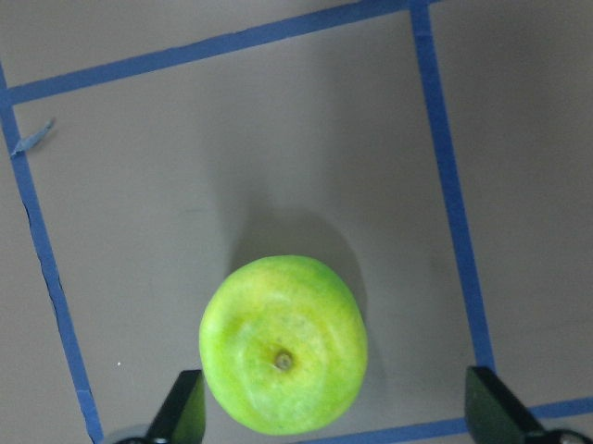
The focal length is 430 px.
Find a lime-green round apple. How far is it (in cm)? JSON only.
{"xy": [283, 335], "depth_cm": 18.7}
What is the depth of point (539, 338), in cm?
22.0
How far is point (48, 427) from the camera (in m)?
0.249
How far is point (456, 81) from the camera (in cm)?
20.6
